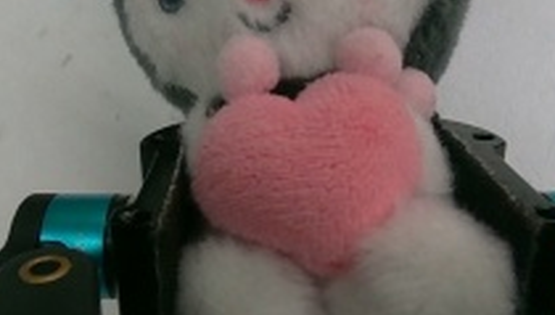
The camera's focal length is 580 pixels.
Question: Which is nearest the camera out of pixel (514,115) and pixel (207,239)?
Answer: It looks like pixel (207,239) is nearer.

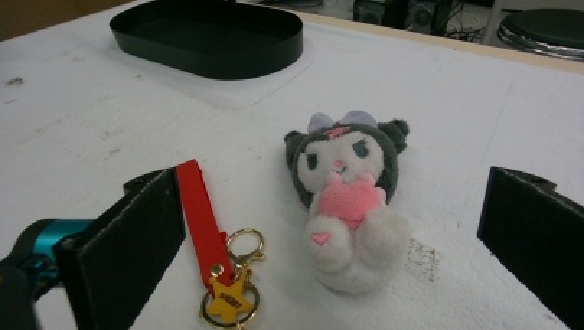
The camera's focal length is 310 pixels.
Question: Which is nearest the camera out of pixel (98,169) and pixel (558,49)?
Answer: It looks like pixel (98,169) is nearer.

